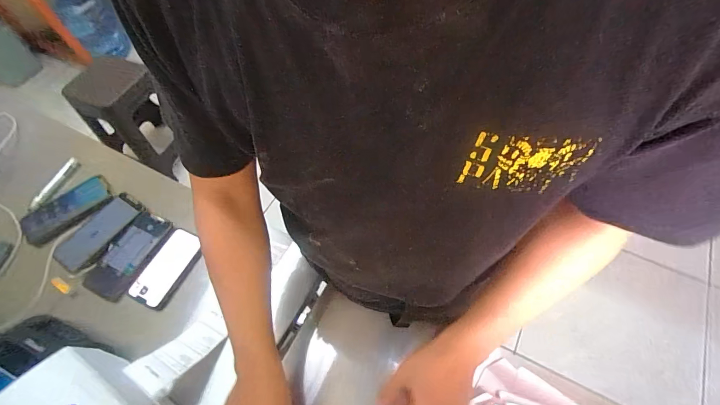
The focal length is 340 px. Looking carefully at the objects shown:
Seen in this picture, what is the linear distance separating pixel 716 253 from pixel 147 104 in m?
2.84

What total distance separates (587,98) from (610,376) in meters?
1.64

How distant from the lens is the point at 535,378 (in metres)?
0.53

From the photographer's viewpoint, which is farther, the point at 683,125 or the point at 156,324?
the point at 156,324

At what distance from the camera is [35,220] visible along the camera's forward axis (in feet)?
2.31

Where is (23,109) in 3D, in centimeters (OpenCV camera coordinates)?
(-91.5, -25.3, 93.3)

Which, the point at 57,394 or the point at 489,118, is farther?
the point at 57,394

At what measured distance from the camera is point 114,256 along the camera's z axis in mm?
657

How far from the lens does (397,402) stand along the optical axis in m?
0.42

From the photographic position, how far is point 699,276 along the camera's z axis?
1.49 meters

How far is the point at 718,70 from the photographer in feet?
0.49

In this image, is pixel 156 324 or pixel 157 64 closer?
pixel 157 64

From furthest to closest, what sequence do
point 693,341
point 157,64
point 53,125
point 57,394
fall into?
point 693,341, point 53,125, point 57,394, point 157,64

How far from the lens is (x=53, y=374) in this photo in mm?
429

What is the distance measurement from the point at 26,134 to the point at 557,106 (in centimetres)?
120.6

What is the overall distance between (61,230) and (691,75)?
0.94 meters

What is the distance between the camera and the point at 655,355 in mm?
1362

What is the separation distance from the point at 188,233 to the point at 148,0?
52.3cm

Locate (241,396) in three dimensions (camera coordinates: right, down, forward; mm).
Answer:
(-139, 229, 405)

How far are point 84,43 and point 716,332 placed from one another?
145.23 inches

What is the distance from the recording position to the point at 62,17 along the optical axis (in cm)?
205.4

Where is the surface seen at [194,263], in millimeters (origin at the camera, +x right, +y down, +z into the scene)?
(-311, 115, 645)

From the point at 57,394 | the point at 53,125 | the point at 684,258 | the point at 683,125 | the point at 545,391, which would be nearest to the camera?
the point at 683,125
